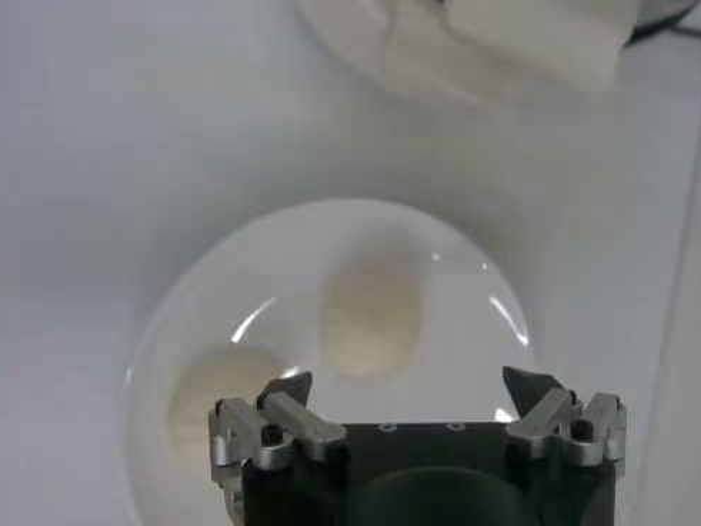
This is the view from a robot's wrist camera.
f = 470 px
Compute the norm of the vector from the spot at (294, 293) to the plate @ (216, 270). 5.7 cm
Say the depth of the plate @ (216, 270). 32.7 cm
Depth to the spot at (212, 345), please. 33.5 cm
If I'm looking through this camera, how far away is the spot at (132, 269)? 32.7 cm
